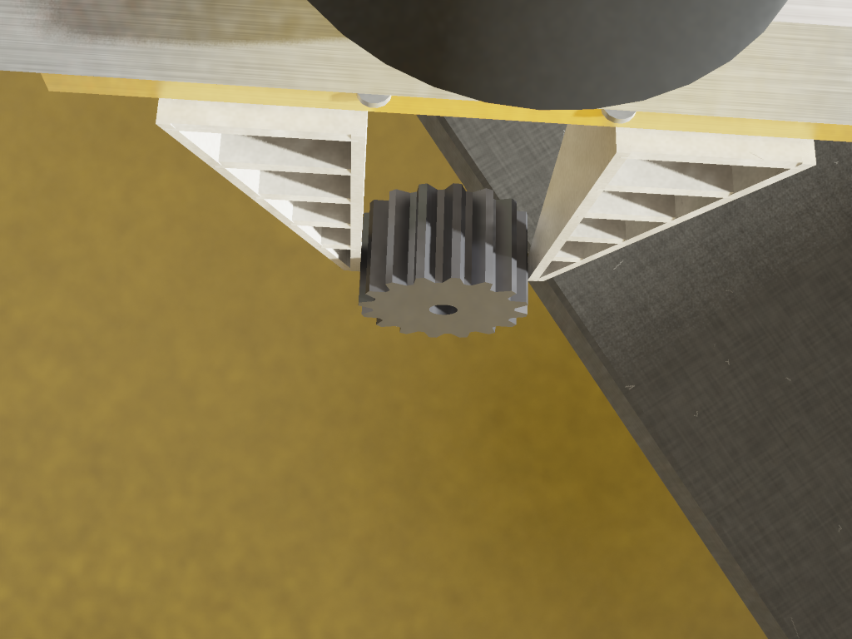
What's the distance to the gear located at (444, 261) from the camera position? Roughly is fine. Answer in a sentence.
It's 0.22m away.
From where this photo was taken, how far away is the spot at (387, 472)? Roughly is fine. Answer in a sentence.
I'd say 1.30m.
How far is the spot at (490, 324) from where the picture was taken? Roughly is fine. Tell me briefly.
Approximately 0.24m.
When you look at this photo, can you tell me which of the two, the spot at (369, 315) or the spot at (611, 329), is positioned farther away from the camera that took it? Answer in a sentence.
The spot at (611, 329) lies farther out.
